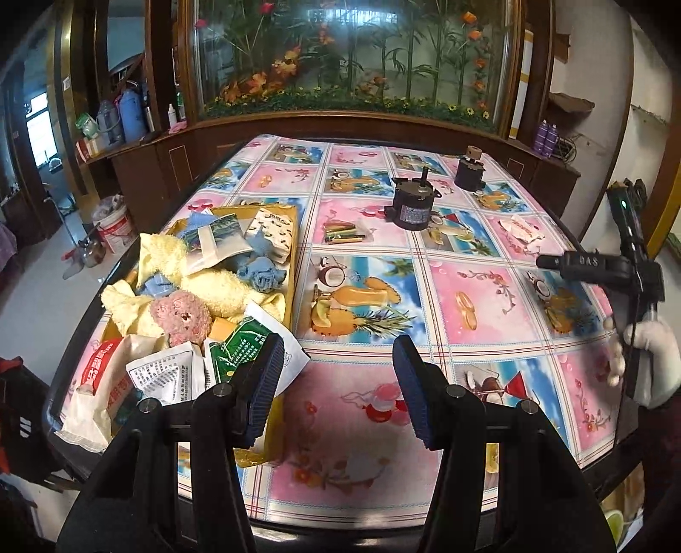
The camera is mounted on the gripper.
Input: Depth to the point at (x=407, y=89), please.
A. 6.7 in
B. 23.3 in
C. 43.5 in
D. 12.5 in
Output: C.
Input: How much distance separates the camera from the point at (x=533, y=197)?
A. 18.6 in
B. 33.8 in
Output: A.
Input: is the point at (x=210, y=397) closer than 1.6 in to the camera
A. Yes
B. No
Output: B.
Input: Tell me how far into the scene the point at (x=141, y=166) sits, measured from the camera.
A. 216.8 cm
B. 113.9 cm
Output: B.
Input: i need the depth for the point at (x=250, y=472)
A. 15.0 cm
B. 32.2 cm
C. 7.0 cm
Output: A.
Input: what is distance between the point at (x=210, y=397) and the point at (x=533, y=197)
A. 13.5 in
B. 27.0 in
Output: B.
